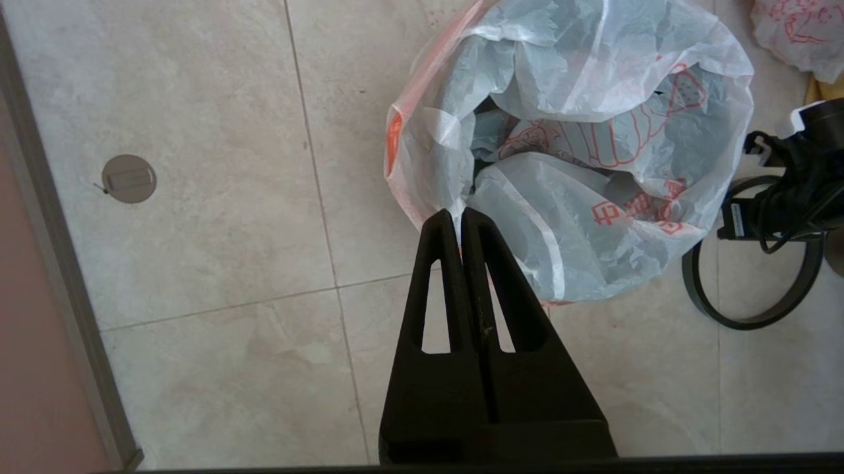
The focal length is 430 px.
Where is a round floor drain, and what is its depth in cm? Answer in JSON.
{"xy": [127, 172], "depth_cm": 52.4}
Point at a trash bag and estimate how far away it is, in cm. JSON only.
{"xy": [572, 107], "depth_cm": 34.4}
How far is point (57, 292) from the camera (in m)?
0.49
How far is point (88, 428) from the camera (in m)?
0.52
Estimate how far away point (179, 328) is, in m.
0.56
